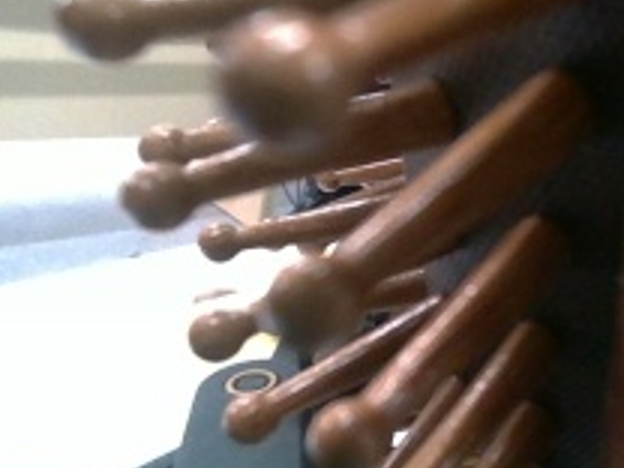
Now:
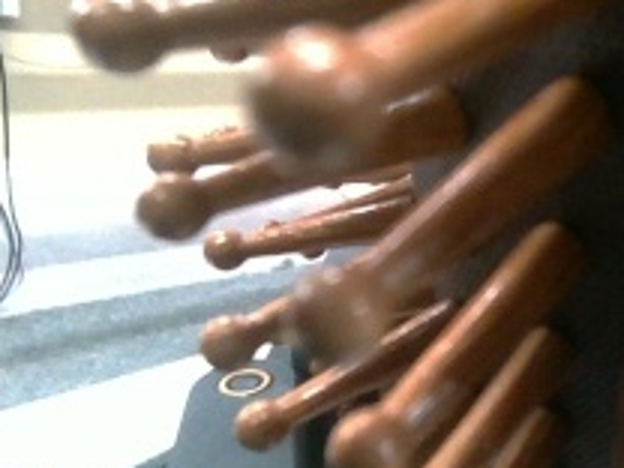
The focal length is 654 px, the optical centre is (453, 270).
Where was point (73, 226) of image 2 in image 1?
out of view
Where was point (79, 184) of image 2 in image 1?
out of view
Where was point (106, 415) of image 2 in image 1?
out of view
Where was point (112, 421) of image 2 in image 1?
out of view
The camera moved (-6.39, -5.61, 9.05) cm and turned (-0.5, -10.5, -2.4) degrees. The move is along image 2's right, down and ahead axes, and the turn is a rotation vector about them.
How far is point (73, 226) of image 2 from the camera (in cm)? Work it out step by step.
Same point in image 1: out of view, so can't triangulate
Depth ≈ 138.9 cm
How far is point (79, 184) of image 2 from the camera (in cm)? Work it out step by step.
Same point in image 1: out of view, so can't triangulate
Depth ≈ 134.4 cm
